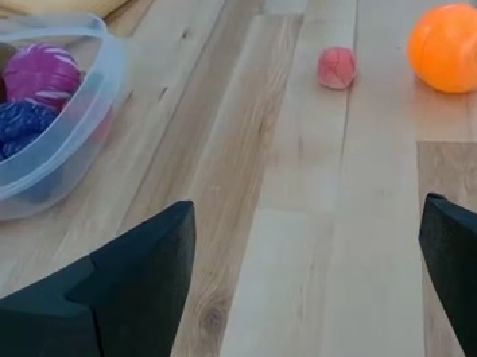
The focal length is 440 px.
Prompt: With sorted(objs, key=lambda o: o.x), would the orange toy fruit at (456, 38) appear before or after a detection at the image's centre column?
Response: after

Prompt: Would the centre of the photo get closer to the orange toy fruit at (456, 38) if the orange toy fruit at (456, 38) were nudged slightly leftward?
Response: yes

